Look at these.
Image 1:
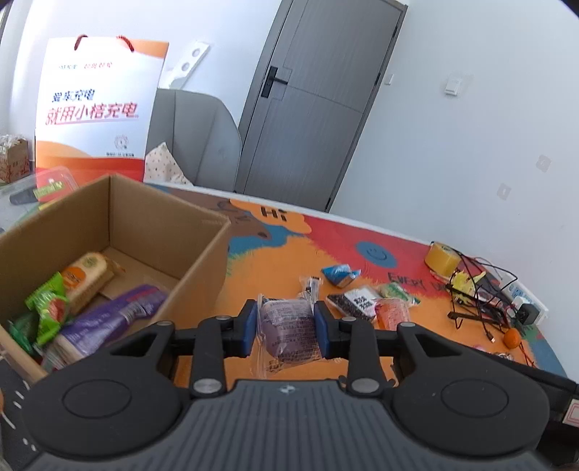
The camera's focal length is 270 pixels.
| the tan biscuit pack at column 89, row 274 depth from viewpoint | 206 millimeters |
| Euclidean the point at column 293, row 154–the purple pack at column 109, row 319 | 1895 millimeters |
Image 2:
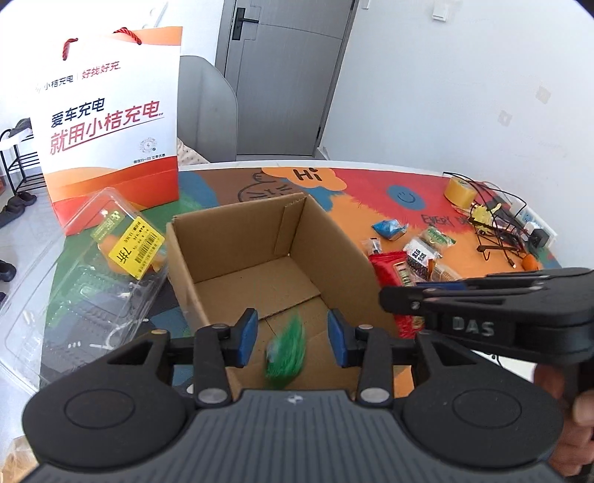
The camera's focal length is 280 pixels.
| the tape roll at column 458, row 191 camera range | 575 millimeters |
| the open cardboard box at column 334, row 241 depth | 278 millimeters |
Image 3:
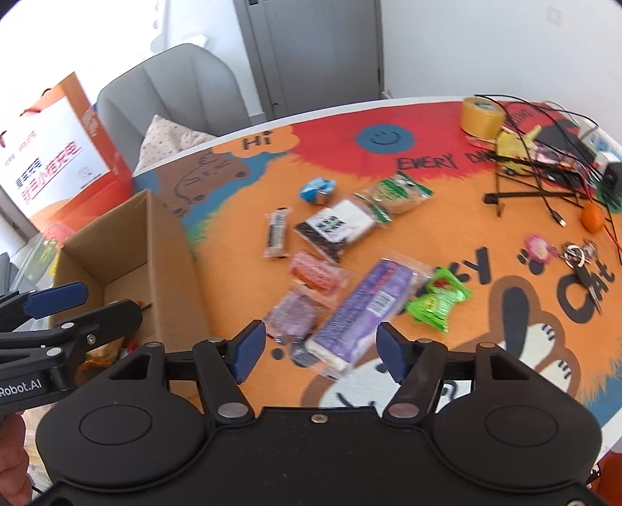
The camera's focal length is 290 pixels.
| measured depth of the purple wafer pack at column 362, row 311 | 242 millimeters |
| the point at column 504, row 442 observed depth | 40 millimeters |
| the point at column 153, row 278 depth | 201 millimeters |
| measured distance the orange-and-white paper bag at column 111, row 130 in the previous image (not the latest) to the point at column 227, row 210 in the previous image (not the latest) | 196 millimeters |
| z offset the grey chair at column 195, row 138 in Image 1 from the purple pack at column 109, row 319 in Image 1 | 686 millimeters |
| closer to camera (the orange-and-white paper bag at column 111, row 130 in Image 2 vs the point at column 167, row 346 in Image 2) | the point at column 167, row 346 in Image 2 |
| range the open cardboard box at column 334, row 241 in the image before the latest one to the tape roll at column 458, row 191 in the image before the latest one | 485 millimeters |
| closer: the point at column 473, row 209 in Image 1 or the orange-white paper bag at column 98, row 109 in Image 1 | the orange-white paper bag at column 98, row 109 in Image 1 |
